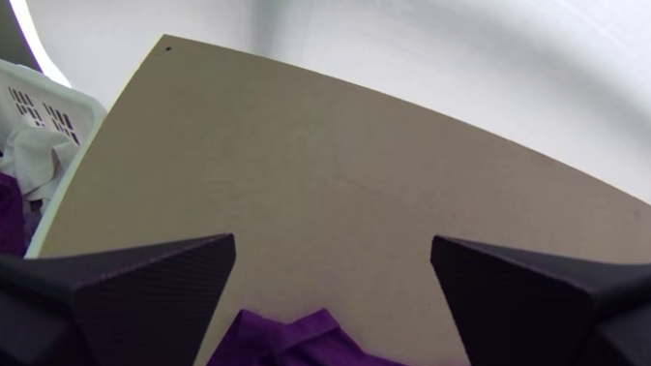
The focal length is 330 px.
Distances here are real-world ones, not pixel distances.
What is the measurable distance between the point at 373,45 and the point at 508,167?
25.9 centimetres

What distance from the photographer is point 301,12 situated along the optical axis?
41.1 centimetres

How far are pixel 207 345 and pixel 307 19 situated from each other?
412 millimetres

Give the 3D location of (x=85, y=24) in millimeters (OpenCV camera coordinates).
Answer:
(-450, -283, 450)

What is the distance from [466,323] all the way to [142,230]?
0.301 meters

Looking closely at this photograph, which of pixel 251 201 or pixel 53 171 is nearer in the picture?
pixel 251 201

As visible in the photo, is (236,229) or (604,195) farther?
(604,195)

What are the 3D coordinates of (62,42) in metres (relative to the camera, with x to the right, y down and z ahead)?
(-0.565, -0.285, 0.498)

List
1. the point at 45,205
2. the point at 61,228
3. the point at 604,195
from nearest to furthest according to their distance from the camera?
the point at 61,228 → the point at 45,205 → the point at 604,195

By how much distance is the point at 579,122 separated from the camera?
46.6 cm

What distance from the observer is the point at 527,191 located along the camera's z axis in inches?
16.10

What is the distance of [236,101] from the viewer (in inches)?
14.76

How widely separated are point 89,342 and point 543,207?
503mm

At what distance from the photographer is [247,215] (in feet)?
1.055

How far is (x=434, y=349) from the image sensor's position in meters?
0.298

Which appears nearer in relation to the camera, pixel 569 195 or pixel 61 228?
pixel 61 228

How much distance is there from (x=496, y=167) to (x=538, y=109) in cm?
17.1

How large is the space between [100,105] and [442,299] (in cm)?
46.3

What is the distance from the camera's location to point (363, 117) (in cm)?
40.1

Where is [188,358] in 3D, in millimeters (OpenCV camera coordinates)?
(-37, 48, 76)

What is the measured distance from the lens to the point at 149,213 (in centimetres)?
30.0

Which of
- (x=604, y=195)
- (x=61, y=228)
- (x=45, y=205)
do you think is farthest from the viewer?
(x=604, y=195)

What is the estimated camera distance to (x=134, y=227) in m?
0.291
